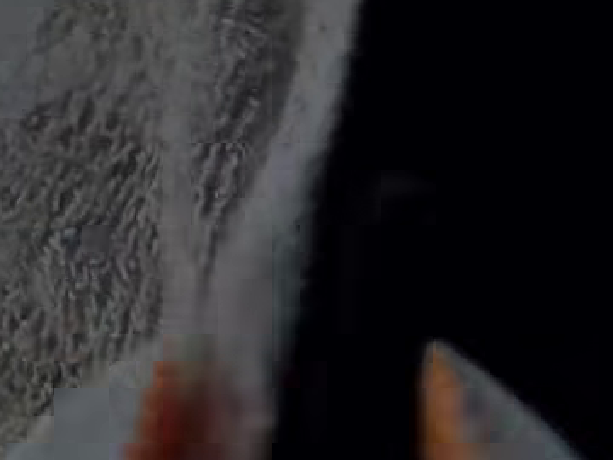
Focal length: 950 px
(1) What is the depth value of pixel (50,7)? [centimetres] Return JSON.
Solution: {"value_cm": 14.9}
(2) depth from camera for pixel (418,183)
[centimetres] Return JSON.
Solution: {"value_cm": 13.5}
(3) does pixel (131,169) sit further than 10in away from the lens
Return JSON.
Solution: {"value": false}
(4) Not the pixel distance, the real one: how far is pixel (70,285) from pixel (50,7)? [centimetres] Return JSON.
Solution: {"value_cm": 4.8}
